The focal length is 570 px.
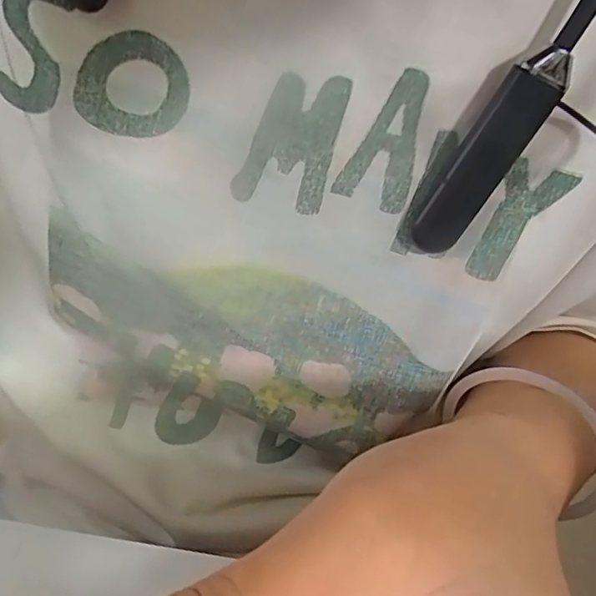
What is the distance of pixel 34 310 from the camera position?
259 mm

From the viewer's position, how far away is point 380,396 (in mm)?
221

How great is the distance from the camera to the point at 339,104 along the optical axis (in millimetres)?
188

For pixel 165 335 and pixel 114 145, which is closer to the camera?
pixel 114 145

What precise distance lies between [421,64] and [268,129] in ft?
0.178

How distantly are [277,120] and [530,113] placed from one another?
81 mm

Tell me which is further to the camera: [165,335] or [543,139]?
[165,335]

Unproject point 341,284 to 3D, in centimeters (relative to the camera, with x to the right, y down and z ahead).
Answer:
(1.7, -0.5, 21.7)

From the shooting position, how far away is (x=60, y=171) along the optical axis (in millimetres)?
199

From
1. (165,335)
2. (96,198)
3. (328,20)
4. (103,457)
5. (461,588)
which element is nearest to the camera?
(461,588)

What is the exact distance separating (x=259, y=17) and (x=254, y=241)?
75 millimetres

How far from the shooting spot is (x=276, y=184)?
204mm

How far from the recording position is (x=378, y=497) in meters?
0.094

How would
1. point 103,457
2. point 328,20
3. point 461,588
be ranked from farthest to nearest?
point 103,457
point 328,20
point 461,588

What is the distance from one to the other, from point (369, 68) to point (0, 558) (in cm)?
17.4

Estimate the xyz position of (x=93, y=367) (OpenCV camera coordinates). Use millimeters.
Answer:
(-99, 34, 276)

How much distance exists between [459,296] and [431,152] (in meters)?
0.051

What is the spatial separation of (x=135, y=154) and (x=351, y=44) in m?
0.081

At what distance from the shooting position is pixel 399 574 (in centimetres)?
8.8

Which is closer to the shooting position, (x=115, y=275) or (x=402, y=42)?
(x=402, y=42)

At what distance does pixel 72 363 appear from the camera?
0.890 ft

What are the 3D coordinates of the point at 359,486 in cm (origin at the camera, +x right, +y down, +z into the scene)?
(1.1, 3.2, 9.8)

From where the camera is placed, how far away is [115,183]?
19.9 centimetres
